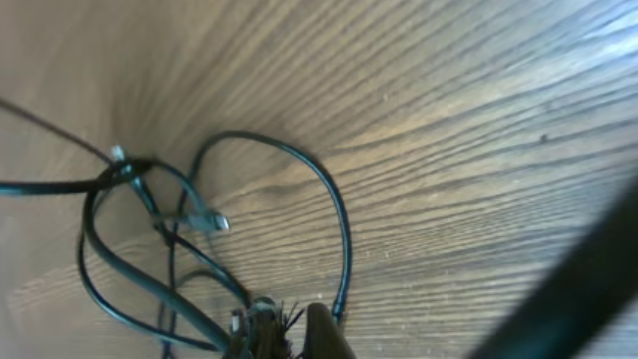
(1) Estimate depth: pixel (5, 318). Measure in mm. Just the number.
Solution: 790
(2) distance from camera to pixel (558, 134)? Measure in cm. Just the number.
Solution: 20.4
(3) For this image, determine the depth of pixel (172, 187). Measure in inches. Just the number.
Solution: 15.5
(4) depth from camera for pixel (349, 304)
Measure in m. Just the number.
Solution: 0.302
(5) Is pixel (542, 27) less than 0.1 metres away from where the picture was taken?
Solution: No
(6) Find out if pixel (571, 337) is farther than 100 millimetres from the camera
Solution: Yes
